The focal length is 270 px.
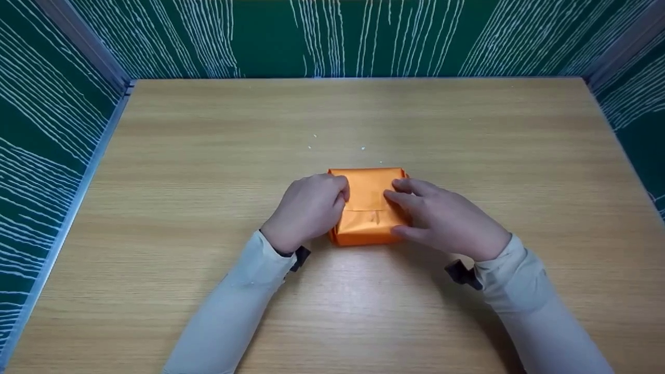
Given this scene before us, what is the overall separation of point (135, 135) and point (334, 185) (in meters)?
0.510

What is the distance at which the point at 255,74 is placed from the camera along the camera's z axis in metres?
1.427

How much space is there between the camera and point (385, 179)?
47.6cm

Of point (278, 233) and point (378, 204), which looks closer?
point (278, 233)

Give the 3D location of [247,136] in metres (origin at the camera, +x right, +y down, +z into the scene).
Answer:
(-0.162, -0.119, 0.613)

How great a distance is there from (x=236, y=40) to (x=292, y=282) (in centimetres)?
125.0

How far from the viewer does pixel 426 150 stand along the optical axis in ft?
1.892

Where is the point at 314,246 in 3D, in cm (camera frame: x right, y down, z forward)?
(-0.9, 10.2, 49.4)

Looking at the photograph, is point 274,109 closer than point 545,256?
No

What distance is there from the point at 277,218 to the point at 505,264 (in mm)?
278

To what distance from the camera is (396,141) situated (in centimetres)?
58.8

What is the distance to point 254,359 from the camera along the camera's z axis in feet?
1.365

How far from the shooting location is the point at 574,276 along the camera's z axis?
1.507 feet

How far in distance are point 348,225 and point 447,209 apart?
14.9cm

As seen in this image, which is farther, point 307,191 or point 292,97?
point 292,97

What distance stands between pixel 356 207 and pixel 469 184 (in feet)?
0.819

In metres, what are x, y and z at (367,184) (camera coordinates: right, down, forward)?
(0.082, -0.009, 0.473)

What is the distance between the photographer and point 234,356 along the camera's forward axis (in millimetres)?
365

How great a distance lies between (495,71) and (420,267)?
54.9cm

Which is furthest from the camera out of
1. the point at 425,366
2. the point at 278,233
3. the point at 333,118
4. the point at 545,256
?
the point at 333,118

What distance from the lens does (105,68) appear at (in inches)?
26.78

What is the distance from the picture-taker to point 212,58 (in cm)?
67.5

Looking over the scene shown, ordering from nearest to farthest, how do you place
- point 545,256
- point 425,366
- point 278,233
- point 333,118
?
point 278,233 < point 425,366 < point 545,256 < point 333,118
